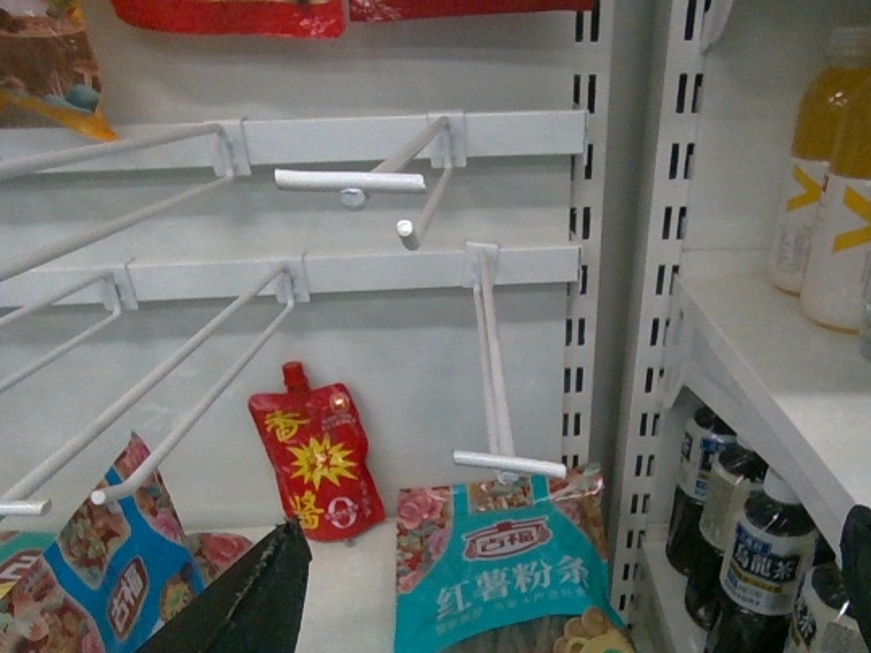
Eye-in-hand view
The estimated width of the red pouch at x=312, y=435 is 0.087 metres.
